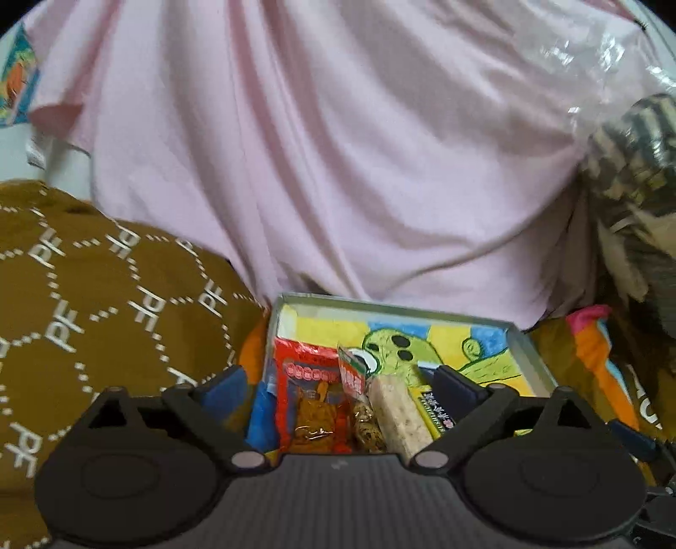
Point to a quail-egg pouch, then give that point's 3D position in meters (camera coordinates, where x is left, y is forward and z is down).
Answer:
(357, 397), at (-0.015, 0.271, 0.094)

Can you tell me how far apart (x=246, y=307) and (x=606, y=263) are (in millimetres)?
544

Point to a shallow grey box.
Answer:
(524, 351)

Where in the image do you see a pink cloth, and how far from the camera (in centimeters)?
(338, 147), 33.3 centimeters

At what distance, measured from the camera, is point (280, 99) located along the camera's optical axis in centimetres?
30.0

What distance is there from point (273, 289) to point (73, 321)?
22.6 centimetres

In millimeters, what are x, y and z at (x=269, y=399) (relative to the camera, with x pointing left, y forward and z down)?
(61, 254, 91)

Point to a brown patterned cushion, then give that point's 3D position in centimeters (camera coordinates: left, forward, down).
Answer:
[93, 303], at (19.1, 18.7, 0.8)

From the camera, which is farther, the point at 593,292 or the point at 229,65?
the point at 593,292

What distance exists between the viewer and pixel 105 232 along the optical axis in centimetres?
22.0

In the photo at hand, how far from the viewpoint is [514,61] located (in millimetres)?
322

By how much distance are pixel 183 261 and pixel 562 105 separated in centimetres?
59.2

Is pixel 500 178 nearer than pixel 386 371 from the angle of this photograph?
No

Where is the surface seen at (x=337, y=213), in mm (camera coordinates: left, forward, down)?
(3, 360, -93)

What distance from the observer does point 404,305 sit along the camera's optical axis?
41.2cm

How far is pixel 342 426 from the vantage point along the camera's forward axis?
0.249 m

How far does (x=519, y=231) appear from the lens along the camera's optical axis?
0.413 m

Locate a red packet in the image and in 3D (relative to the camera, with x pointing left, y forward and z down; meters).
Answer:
(309, 372), at (0.030, 0.292, 0.076)

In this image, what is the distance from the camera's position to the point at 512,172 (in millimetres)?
396

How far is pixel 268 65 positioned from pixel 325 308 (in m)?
0.303

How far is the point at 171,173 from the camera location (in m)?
0.295

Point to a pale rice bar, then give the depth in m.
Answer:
(399, 416), 0.257 m

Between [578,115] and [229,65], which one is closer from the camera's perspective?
[229,65]
